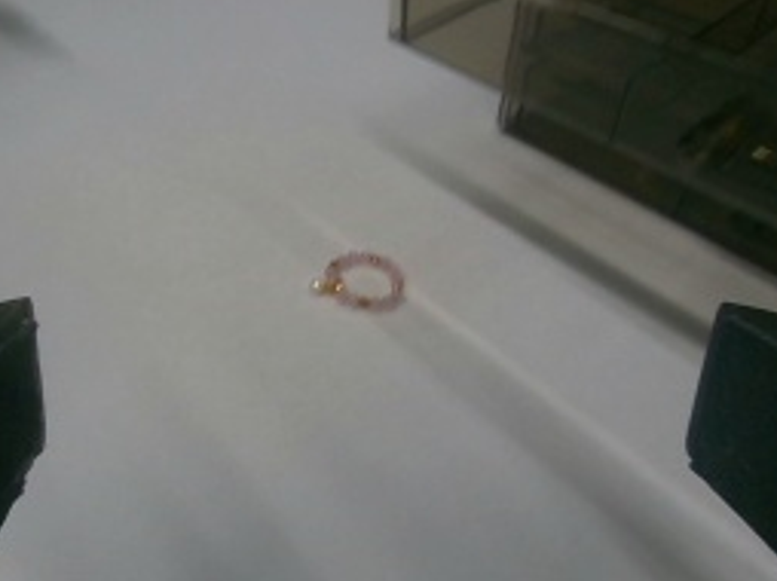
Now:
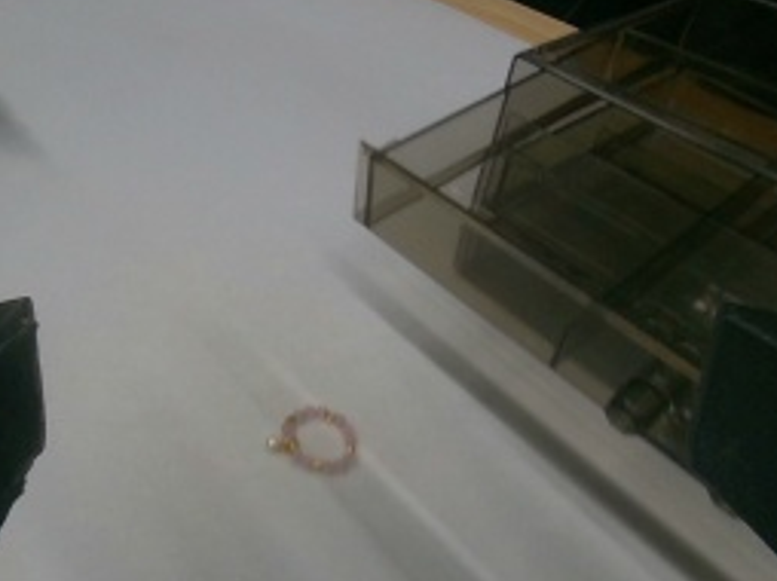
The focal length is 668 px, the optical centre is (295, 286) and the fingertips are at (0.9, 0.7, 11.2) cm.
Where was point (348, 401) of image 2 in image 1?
[392, 245]
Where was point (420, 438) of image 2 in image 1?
[471, 276]
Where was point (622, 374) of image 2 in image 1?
[677, 132]
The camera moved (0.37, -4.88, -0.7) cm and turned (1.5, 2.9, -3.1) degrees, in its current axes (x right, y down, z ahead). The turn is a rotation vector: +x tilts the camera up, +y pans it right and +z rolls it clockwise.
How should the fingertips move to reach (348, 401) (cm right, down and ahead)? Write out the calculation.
Match in image 1: (392, 245)
Lens distortion: small
Corrected for the turn = (392, 245) rotated by (-1.5, -2.9, 3.1) degrees = (359, 267)
Shift in y = 267 - 401 = -134 px
Pixels from centre = 267 - 286 = -19 px
Depth = (focal length × move down - pixels from centre × move ahead) / shift = (668 × (-4.88) - (-19) × (-0.7)) / (-134) = (-3259.84 - 13.3) / (-134) = -3273.14 / (-134) = 24.4 cm
Right of the camera = (x - centre x) × depth / focal length = (348 - 295) × 24.4 / 668 = 1.9 cm
Down from the camera = (y - centre y) × depth / focal length = (401 - 286) × 24.4 / 668 = 4.2 cm
Offset = (right, down, depth) - fingertips = (1.9, 4.2, 24.4) - (0.9, 0.7, 11.2) = (1.0, 3.5, 13.2) cm
If I closed now, would that point be between the fingertips? no
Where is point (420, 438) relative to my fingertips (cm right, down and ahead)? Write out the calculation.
Match in image 1: (471, 276)
Lens distortion: small
Corrected for the turn = (471, 276) rotated by (-1.5, -2.9, 3.1) degrees = (435, 302)
Shift in y = 302 - 438 = -136 px
Pixels from centre = 302 - 286 = 16 px
Depth = (focal length × move down - pixels from centre × move ahead) / shift = (668 × (-4.88) - 16 × (-0.7)) / (-136) = (-3259.84 - (-11.2)) / (-136) = -3248.64 / (-136) = 23.9 cm
Right of the camera = (x - centre x) × depth / focal length = (420 - 295) × 23.9 / 668 = 4.5 cm
Down from the camera = (y - centre y) × depth / focal length = (438 - 286) × 23.9 / 668 = 5.4 cm
Offset = (right, down, depth) - fingertips = (4.5, 5.4, 23.9) - (0.9, 0.7, 11.2) = (3.6, 4.7, 12.7) cm
If I closed now, would that point be between the fingertips? no
